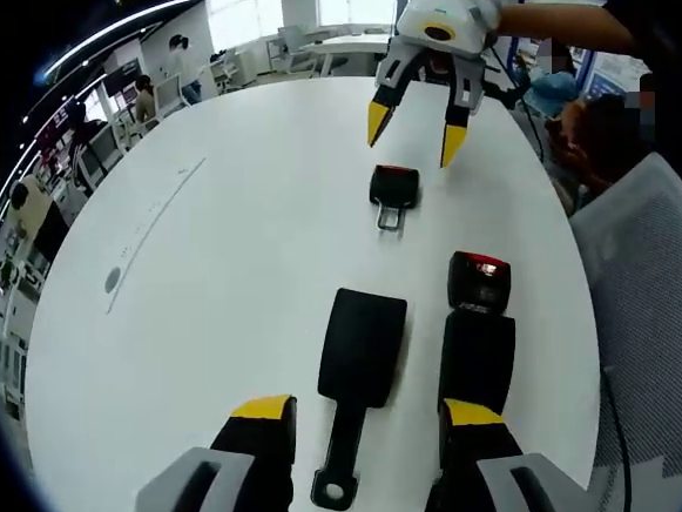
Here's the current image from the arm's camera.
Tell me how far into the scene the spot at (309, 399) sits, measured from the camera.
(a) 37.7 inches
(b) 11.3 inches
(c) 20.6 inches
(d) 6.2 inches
(d) 6.2 inches
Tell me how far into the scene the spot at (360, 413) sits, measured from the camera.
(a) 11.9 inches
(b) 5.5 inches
(b) 5.5 inches
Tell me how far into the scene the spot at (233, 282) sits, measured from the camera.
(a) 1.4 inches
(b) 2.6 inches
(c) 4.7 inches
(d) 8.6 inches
(d) 8.6 inches
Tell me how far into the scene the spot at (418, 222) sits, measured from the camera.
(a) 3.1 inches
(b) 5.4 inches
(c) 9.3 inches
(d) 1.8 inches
(c) 9.3 inches
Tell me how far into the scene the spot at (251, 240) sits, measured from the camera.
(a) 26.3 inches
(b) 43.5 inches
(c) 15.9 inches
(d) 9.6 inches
(d) 9.6 inches
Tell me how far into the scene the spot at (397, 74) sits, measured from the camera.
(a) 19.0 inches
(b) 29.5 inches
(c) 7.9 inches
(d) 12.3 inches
(c) 7.9 inches
